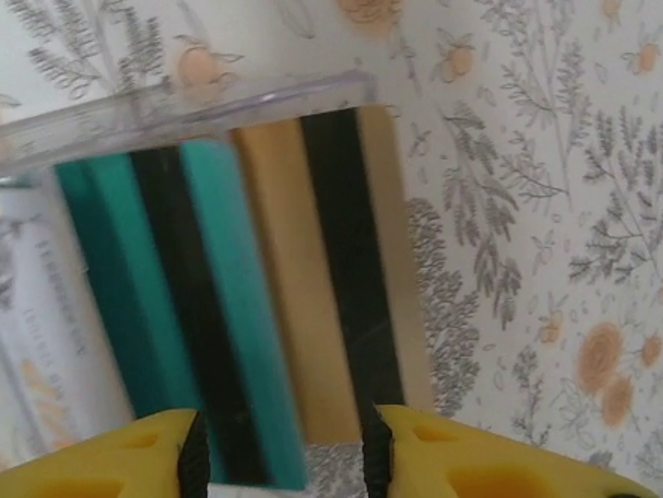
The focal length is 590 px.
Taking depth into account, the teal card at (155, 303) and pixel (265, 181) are 3.6 cm apart.
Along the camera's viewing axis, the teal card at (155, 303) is 12.5 cm out.
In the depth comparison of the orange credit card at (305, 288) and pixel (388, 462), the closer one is pixel (388, 462).
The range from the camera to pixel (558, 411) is 31.9 cm.
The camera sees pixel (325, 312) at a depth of 14.1 cm.
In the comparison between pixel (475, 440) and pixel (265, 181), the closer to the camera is pixel (475, 440).
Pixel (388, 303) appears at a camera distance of 14.0 cm.
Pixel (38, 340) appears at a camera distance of 12.1 cm.
